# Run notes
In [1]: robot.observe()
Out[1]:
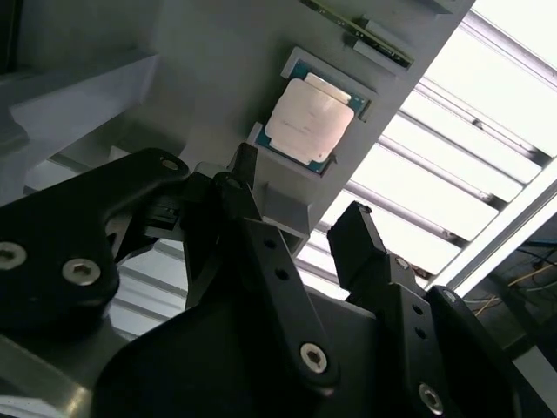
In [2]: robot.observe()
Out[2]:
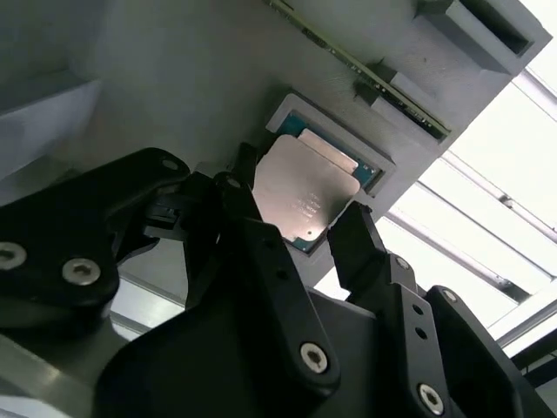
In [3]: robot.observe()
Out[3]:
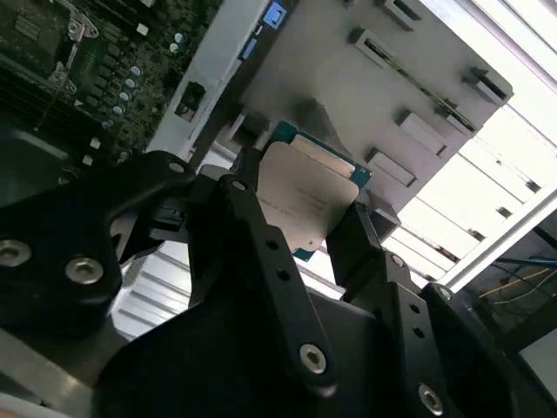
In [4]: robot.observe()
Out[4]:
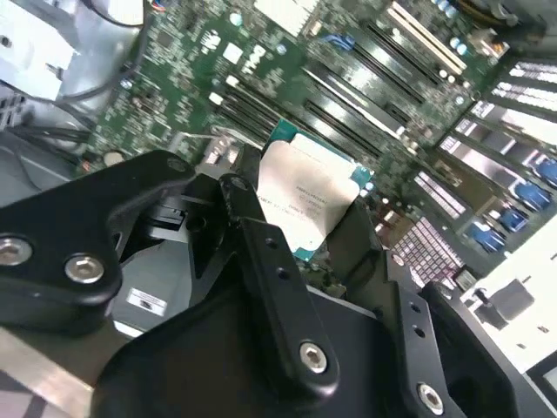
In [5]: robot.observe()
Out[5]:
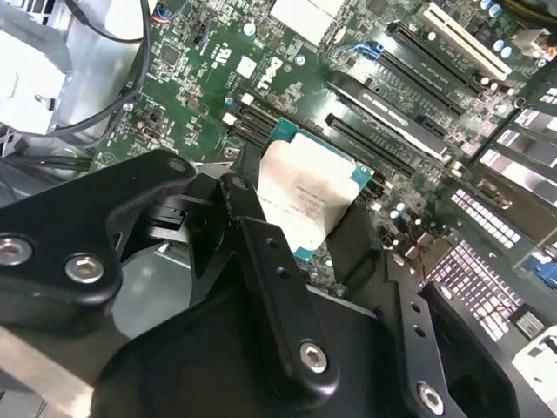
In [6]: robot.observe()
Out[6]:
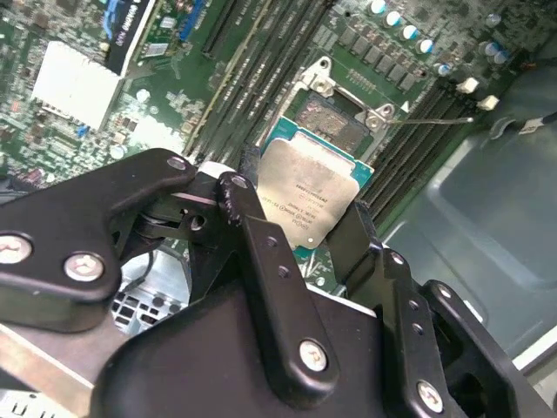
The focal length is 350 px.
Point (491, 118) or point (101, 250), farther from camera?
It would be point (491, 118).

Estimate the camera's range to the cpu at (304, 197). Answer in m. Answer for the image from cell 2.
Maybe 0.151 m.

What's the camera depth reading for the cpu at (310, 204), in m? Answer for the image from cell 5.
It's about 0.145 m away.

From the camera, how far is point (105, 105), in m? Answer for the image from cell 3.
Close to 0.321 m.

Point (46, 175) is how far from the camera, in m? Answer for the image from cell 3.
0.309 m, roughly.

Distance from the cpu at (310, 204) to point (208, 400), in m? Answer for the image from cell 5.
The distance is about 0.099 m.

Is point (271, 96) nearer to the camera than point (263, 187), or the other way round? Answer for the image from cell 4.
Point (263, 187), by the look of it.

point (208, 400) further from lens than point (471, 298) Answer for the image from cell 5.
No.

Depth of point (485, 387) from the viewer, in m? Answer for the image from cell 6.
I'd say 0.088 m.

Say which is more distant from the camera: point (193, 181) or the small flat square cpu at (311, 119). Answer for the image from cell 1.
The small flat square cpu at (311, 119), I'd say.

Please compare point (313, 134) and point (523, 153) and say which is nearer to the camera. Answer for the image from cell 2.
The closer one is point (313, 134).

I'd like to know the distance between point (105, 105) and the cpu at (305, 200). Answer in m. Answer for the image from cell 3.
I get 0.265 m.

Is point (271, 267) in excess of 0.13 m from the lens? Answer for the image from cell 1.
No.

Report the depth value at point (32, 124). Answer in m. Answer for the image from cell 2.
0.114 m from the camera.

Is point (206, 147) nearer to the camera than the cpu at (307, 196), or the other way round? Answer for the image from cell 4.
the cpu at (307, 196)

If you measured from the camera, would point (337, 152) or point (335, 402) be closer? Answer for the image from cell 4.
The nearer one is point (335, 402).

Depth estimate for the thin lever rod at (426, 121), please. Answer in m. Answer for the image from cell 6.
0.243 m or so.

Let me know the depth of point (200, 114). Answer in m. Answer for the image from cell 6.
I'd estimate 0.242 m.

